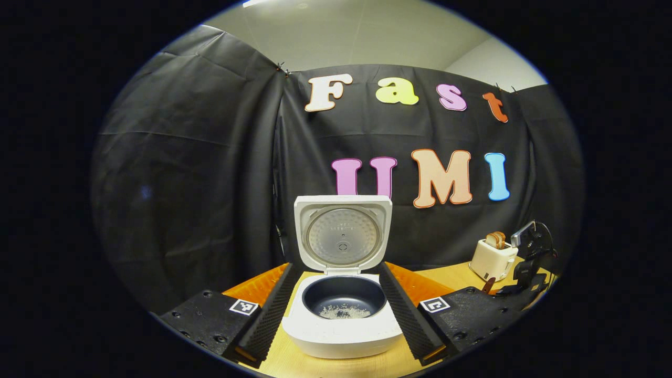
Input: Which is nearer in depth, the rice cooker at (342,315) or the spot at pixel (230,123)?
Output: the rice cooker at (342,315)
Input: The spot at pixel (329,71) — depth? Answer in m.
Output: 0.783 meters
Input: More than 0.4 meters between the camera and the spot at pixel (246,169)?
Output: yes
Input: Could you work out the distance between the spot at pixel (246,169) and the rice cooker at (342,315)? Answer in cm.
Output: 68.4 centimeters
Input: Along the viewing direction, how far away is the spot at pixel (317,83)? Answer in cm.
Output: 80.3 centimeters
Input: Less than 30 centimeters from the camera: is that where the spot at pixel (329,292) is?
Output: no
